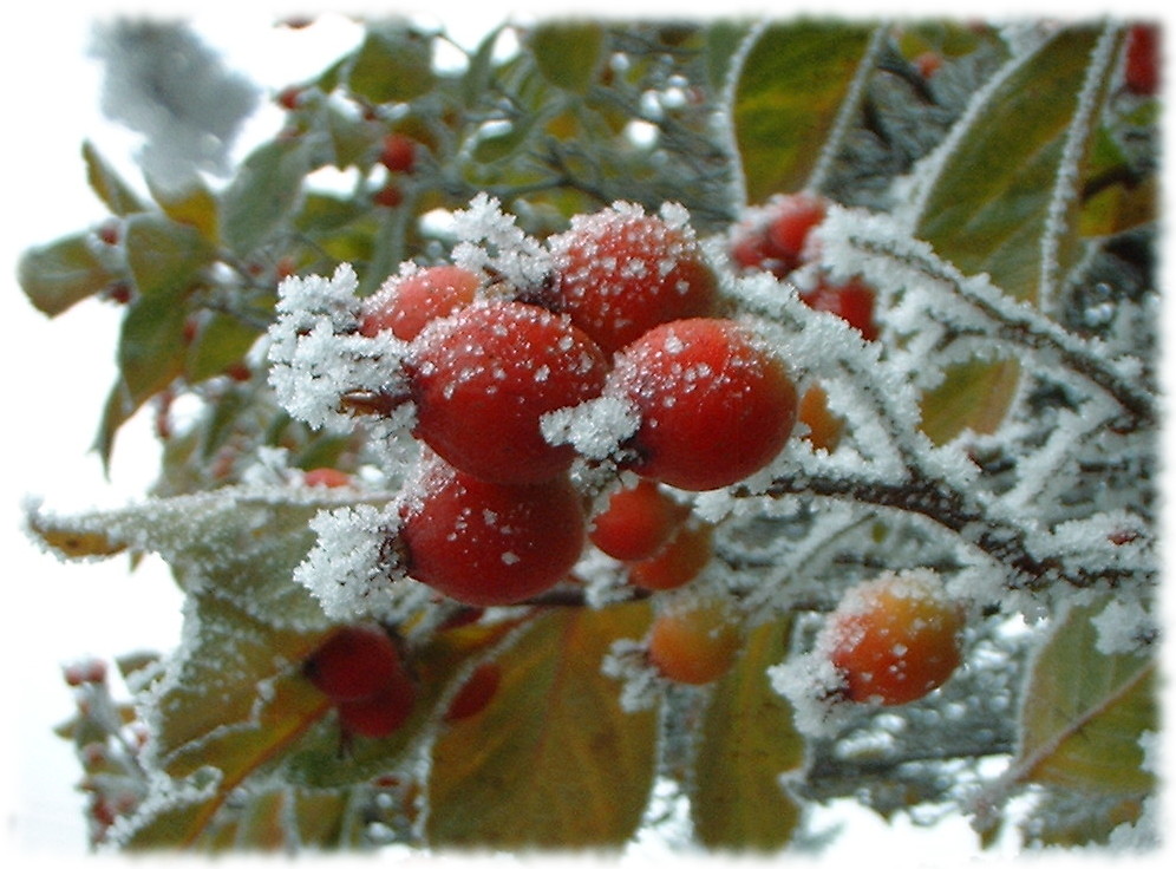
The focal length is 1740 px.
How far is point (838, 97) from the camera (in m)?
0.148
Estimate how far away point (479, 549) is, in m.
0.078
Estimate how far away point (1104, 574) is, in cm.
9.4
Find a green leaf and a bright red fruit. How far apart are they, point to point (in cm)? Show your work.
Green leaf: pixel (1010, 169), depth: about 13.2 cm
Bright red fruit: pixel (500, 389), depth: about 7.4 cm
Gap in the image plane: about 4.0 cm
Depth gap = 13.2 - 7.4 = 5.8 cm
Distance = sqrt(gap in the image plane^2 + depth gap^2) = sqrt(4.0^2 + 5.8^2) = 7.0 cm
